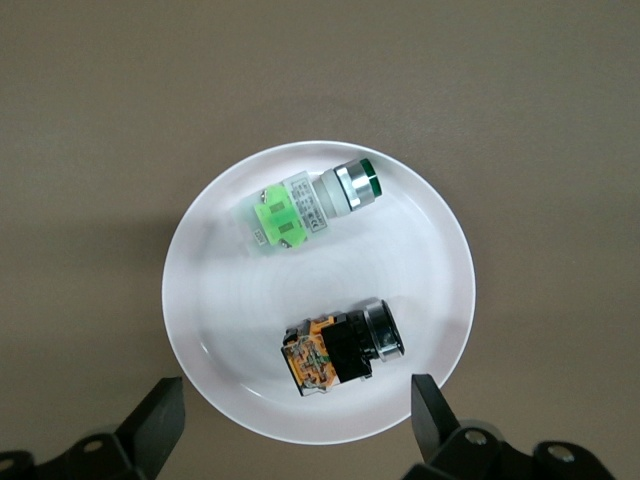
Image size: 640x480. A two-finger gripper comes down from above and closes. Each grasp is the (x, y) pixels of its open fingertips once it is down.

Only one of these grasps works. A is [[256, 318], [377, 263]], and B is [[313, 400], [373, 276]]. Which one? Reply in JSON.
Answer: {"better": "B", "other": "misses"}

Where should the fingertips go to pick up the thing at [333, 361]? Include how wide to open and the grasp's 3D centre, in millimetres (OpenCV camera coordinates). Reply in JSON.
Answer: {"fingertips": [[324, 297], [357, 381]], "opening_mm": 60, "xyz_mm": [12, 62, 242]}

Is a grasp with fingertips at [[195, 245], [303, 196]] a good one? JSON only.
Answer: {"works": false, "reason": "too_narrow"}

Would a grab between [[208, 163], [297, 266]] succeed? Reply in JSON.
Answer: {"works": true}

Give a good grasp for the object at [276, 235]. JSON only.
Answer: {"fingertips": [[302, 263], [394, 145]]}

